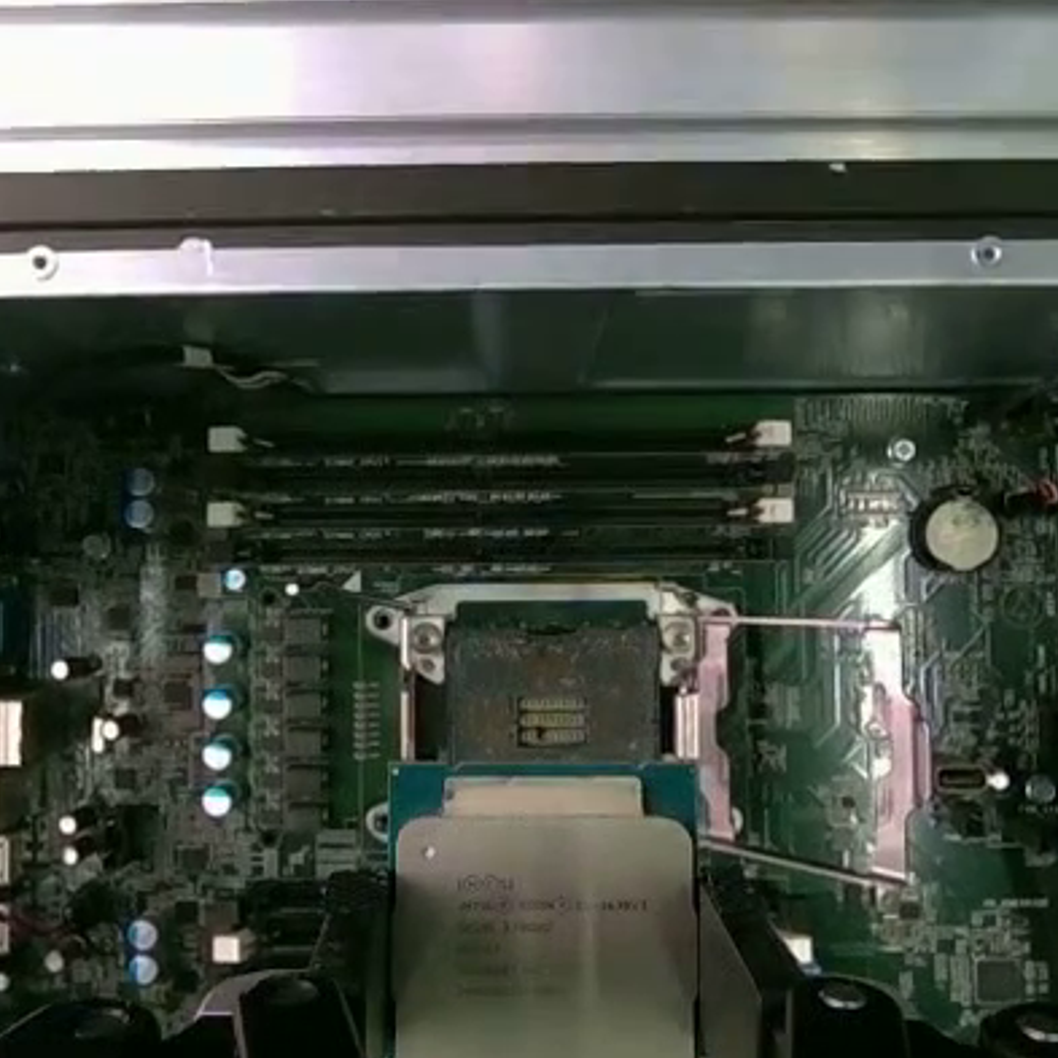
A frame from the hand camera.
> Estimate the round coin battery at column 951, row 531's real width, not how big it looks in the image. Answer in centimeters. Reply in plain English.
The round coin battery at column 951, row 531 measures 2.5 cm across.
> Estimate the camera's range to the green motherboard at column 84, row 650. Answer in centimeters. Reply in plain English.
The depth of the green motherboard at column 84, row 650 is 30.2 cm.
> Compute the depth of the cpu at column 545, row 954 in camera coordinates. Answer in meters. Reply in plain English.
The camera sees the cpu at column 545, row 954 at a depth of 0.150 m.
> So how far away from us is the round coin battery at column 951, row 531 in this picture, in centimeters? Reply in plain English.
The round coin battery at column 951, row 531 sits 29.3 cm from the camera.
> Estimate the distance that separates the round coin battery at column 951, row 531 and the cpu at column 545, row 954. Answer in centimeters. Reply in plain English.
Taking depth into account, the round coin battery at column 951, row 531 and the cpu at column 545, row 954 are 19.5 cm apart.
